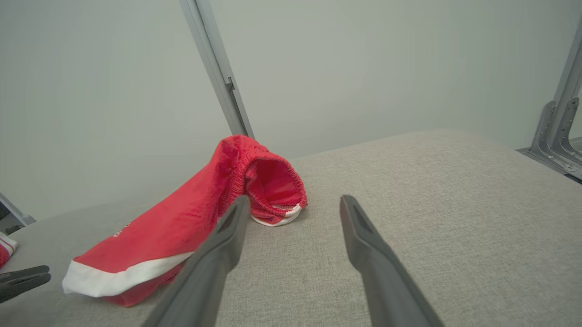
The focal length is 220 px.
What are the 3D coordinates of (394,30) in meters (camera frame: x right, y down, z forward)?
(0.268, -0.396, 0.572)

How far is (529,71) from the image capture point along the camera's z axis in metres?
0.62

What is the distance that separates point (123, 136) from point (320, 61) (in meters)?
0.65

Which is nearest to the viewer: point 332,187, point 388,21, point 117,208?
point 332,187

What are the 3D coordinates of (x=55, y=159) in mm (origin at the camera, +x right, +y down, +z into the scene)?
(-815, -81, 742)

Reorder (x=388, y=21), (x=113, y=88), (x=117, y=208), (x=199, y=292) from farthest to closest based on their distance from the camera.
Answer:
(x=113, y=88) → (x=388, y=21) → (x=117, y=208) → (x=199, y=292)

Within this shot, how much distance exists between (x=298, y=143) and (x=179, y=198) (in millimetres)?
543

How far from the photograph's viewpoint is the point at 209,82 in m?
0.64

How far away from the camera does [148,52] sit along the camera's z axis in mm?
587

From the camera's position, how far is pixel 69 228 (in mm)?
404

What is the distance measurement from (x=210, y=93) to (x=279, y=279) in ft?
2.00

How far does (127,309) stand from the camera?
0.714ft

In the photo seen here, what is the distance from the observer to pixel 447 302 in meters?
0.17

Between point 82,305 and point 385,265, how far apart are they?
32.4cm

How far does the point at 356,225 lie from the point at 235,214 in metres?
0.05

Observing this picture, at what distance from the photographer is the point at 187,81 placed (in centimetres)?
63.2

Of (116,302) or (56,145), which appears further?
(56,145)

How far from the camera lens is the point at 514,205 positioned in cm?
22.7

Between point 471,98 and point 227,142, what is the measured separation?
77.7cm

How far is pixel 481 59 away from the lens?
609 millimetres

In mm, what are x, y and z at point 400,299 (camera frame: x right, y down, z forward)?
(30, 32, 61)

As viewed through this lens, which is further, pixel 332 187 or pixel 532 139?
pixel 532 139

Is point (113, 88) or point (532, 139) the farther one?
point (532, 139)
